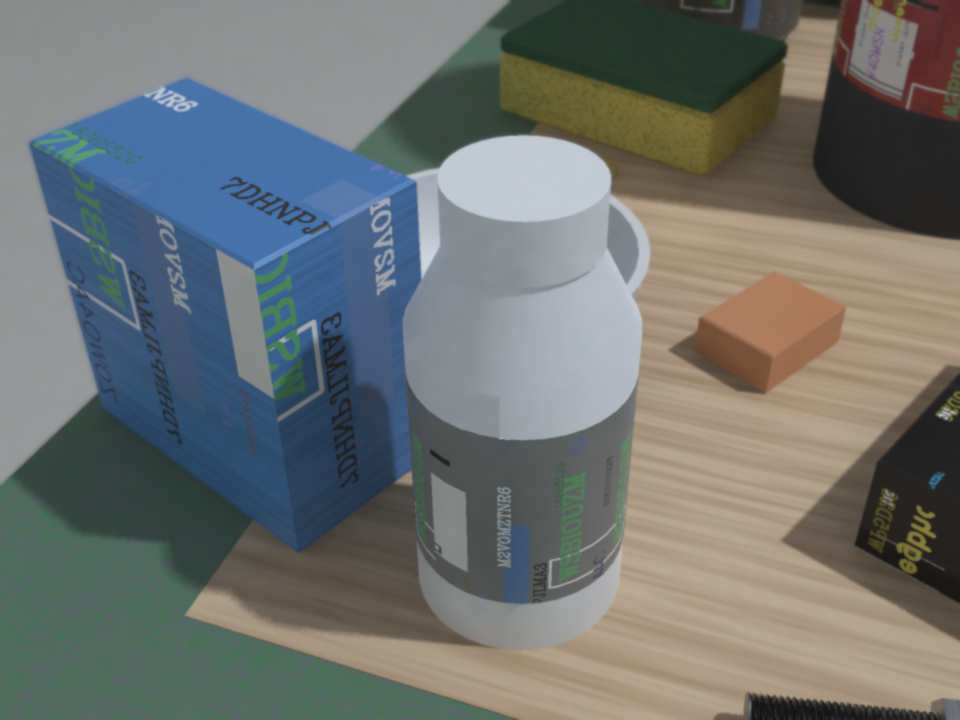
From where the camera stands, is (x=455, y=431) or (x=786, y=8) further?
(x=786, y=8)

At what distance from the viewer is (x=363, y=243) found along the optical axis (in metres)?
0.239

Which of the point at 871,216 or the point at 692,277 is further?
the point at 871,216

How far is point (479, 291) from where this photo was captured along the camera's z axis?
0.200 m

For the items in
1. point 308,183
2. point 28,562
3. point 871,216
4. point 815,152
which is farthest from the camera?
point 815,152

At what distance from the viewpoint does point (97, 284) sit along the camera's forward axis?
0.889 ft

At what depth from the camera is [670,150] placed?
15.82 inches

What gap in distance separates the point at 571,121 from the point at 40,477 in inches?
8.94

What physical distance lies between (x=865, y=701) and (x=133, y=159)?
19.0 centimetres

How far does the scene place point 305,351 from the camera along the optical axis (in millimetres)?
239

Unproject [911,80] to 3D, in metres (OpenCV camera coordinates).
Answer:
(0.129, -0.083, 0.347)

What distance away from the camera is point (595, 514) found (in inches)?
8.94

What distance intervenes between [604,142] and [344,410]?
19.8cm

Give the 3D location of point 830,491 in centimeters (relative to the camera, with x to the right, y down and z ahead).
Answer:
(8.5, 3.2, 28.1)

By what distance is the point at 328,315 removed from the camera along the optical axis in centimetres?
24.0

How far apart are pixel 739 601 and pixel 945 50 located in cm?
18.1

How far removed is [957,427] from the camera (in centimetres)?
25.7
